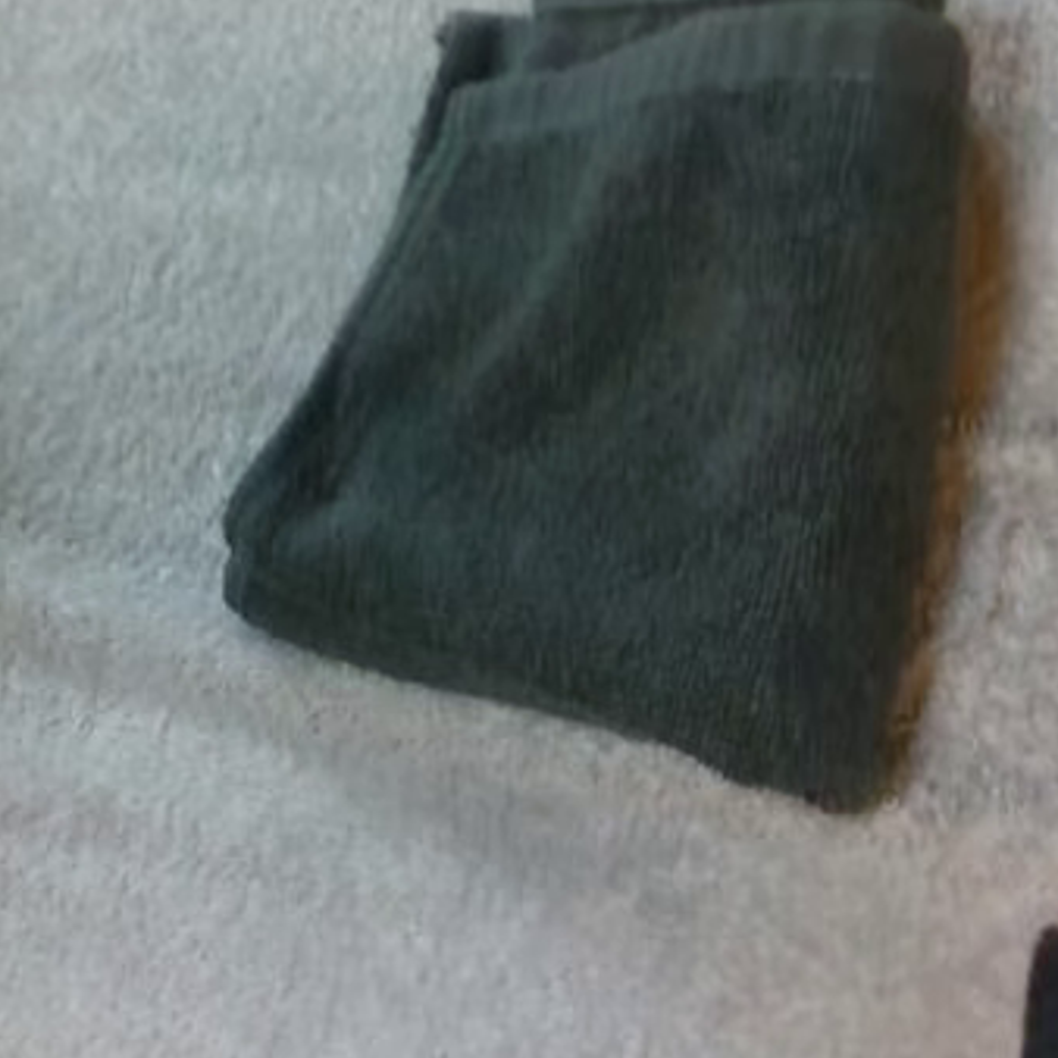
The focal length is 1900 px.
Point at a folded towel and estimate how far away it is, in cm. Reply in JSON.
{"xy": [668, 367], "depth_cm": 32.5}
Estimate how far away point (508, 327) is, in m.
0.341
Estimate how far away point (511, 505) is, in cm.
33.2
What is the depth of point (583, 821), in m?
0.344
